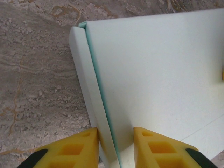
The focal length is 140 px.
What's the depth to the surface at (197,18)? Round it. Don't use digits.
Answer:
twelve centimetres
When you look at this photo, can you tell me which of the two, the surface at (119,7) or the main panel at (157,77), is positioned farther away from the camera that took it?
Answer:
the surface at (119,7)
Looking at this photo, what's the depth of the surface at (64,120)? Round it. Don't use digits.
Answer:
eleven centimetres
Please tell me the depth of the surface at (183,27) as seen from the camera. Round it. Don't use digits.
Answer:
eleven centimetres
In this photo, does the surface at (23,70) lie less than 5 centimetres from the point the shot was taken from?
Answer:
no
